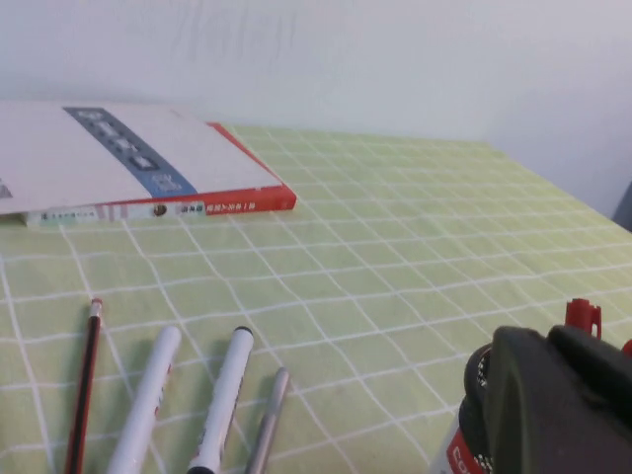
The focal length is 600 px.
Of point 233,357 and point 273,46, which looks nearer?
point 233,357

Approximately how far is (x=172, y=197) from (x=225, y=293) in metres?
0.118

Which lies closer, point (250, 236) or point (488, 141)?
point (250, 236)

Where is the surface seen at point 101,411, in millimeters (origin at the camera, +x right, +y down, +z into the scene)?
(-109, 87, 314)

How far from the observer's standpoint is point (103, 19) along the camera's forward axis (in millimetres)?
620

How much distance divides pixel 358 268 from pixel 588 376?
42.9 centimetres

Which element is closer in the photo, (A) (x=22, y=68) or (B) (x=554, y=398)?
(B) (x=554, y=398)

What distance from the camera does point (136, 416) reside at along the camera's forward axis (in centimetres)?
30.4

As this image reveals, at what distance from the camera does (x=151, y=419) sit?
30.6 centimetres

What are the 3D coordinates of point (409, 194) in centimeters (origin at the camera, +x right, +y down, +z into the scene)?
(11.8, -6.1, 70.8)

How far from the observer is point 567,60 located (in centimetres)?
99.5

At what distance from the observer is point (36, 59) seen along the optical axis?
0.611m

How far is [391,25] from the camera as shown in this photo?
797mm

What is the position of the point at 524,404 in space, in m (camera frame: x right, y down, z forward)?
(0.030, 0.022, 0.083)

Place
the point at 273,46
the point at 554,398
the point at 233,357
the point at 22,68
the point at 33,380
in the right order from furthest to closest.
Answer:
the point at 273,46, the point at 22,68, the point at 233,357, the point at 33,380, the point at 554,398

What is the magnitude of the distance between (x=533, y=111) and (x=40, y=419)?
938 mm

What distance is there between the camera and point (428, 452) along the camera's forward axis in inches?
13.82

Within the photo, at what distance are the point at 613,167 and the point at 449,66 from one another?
21.51 inches

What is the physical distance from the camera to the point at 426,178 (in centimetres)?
77.2

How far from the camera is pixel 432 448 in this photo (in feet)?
1.166

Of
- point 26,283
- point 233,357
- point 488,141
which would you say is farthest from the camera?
point 488,141

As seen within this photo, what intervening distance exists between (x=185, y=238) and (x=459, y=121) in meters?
0.604

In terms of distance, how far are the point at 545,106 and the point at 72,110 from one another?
0.774 meters
